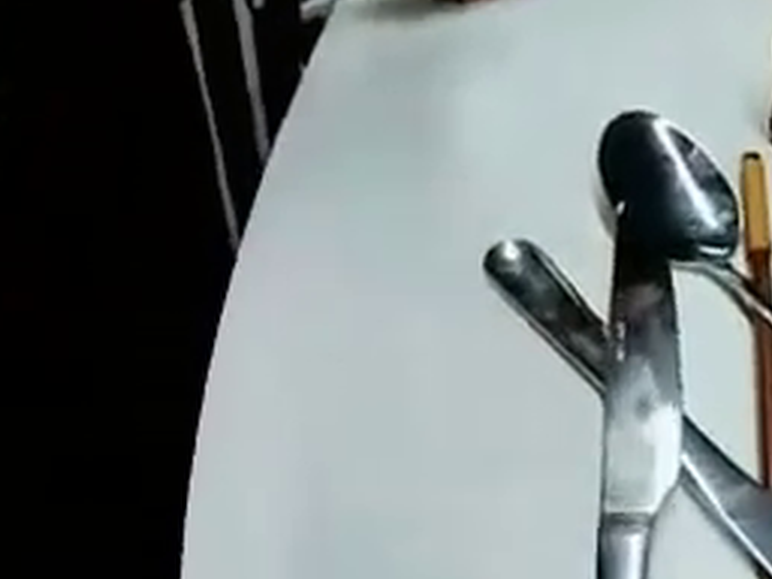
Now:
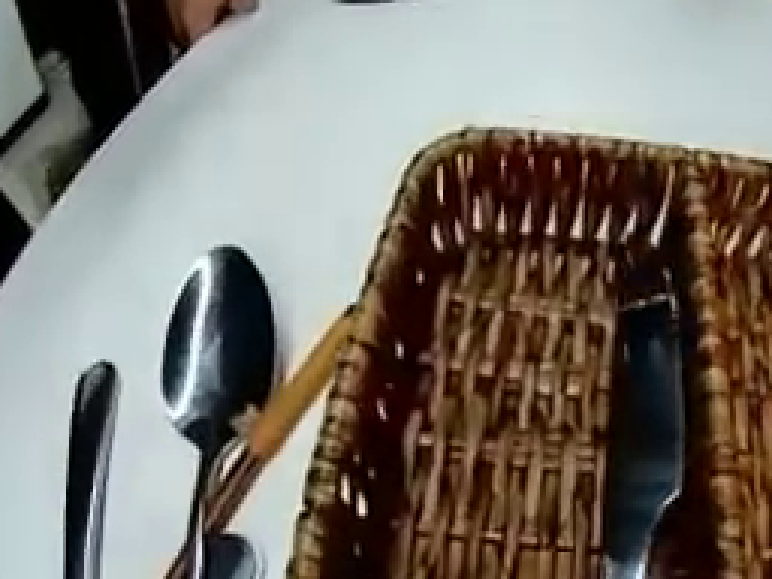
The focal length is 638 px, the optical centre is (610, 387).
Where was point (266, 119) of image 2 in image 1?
[489, 69]
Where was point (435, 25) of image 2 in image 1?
[558, 7]
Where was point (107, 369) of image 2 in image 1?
[519, 244]
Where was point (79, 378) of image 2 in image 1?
[484, 255]
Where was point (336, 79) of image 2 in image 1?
[526, 40]
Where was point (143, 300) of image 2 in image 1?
[506, 188]
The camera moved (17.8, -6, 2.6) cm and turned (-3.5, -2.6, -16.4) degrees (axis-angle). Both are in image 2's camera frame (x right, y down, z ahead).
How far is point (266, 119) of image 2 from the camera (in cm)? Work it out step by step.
In image 1: (489, 69)
Lens distortion: too large to triangulate
Depth by eye ≈ 27.0 cm
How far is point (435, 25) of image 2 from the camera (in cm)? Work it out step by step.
In image 1: (558, 7)
Lens distortion: too large to triangulate
Depth by eye ≈ 34.2 cm
